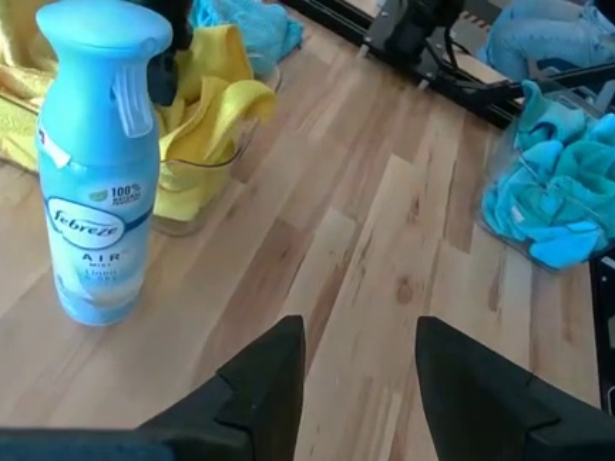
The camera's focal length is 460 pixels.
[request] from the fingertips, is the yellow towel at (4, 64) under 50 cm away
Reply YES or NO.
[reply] YES.
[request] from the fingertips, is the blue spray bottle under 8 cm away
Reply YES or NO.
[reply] NO.
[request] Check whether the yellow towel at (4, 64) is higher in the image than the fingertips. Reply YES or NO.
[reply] YES.
